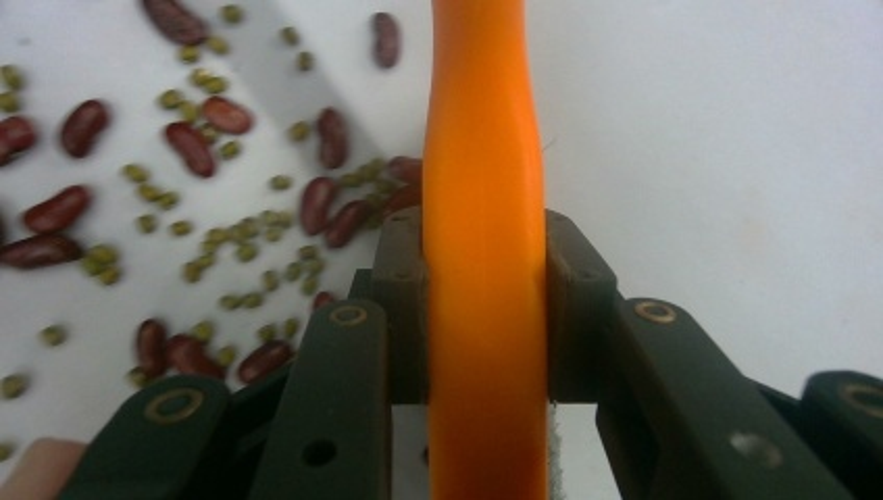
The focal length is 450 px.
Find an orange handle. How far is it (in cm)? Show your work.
Pixel: (482, 163)
Opposite edges: (423, 250), (544, 249)
Span in pixels = √((544 - 423)² + (250 - 249)²) = 121 px
True span ≈ 1.9 cm
Distance from the camera = focal length × true span / span in pixels = 450 × 1.9 / 121 = 7.1 cm
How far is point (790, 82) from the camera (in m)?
0.190
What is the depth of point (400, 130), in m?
0.135
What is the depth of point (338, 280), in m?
0.128
